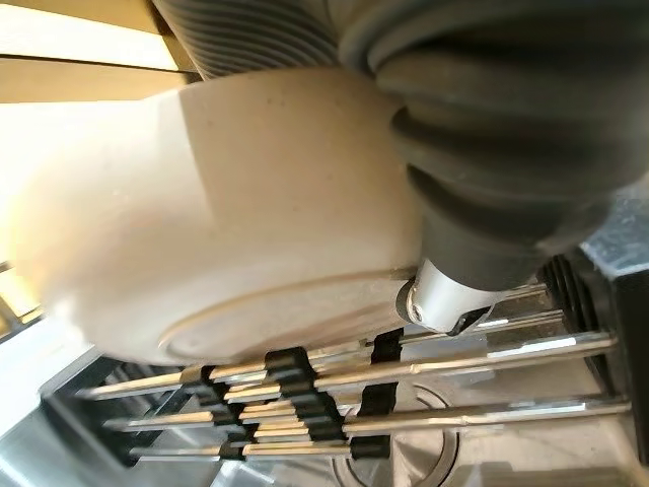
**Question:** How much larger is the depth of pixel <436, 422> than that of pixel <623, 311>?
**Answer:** 3.8 centimetres

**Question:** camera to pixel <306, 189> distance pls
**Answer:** 8.3 centimetres

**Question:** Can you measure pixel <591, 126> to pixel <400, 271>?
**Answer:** 5.0 centimetres

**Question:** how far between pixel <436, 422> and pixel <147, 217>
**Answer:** 11.5 centimetres

